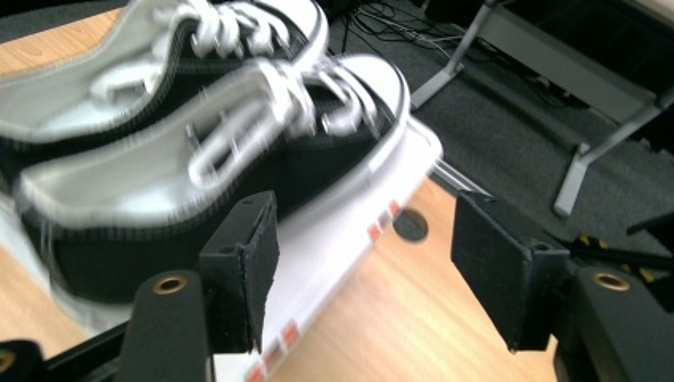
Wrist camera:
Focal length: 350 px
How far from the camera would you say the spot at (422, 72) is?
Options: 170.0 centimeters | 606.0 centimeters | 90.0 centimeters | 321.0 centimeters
170.0 centimeters

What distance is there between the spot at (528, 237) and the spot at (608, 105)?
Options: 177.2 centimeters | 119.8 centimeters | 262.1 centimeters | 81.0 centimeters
177.2 centimeters

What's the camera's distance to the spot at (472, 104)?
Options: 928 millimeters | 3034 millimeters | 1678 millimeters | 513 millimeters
1678 millimeters

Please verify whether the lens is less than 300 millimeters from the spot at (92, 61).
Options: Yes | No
Yes

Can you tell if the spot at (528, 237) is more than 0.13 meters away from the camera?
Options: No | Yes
No

